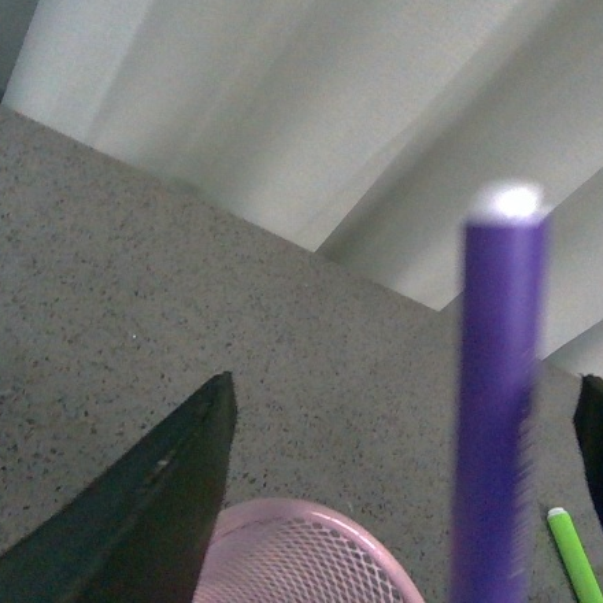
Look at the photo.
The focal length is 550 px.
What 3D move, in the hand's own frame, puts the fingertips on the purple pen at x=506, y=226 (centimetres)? right by 1.7, up by 3.1 and forward by 0.7
